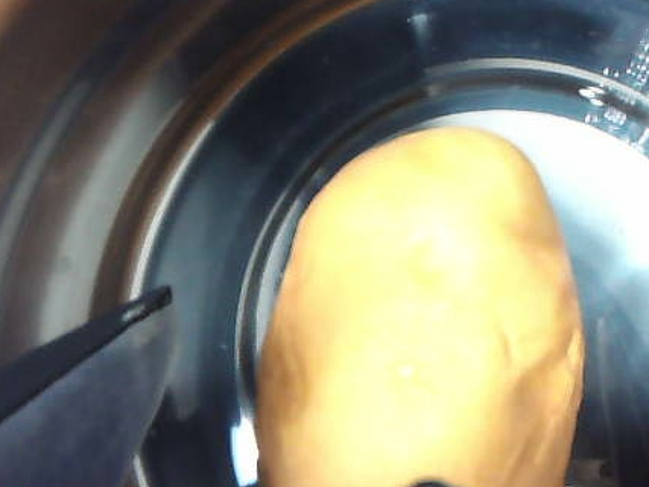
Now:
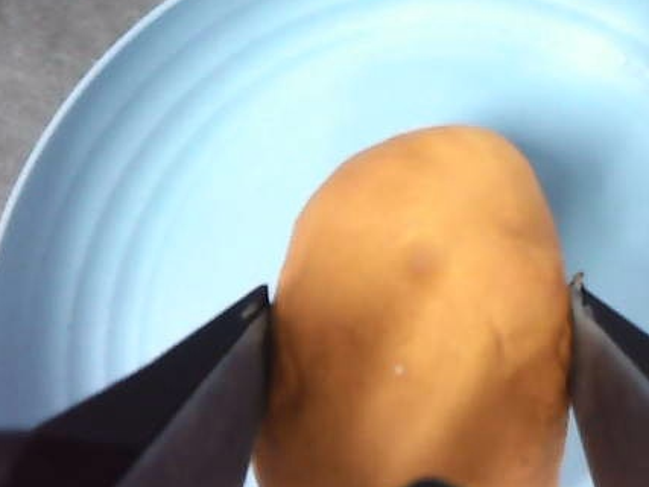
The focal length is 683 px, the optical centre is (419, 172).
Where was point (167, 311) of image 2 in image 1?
out of view
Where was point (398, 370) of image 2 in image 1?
moved
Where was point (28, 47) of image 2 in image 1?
out of view
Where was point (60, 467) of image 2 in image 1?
on the gripper
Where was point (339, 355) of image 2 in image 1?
moved
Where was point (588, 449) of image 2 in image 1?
on the gripper
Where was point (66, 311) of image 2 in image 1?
out of view
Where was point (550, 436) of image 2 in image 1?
moved
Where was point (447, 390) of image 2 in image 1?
moved
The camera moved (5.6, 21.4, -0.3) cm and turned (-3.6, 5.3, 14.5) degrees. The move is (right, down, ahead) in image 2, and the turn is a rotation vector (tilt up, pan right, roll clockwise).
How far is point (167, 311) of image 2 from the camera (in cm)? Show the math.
Match in image 1: out of view, so can't triangulate
Estimated depth ≈ 17.1 cm
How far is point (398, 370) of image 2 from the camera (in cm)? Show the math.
Match in image 1: it moved, so can't triangulate
Estimated depth ≈ 9.7 cm
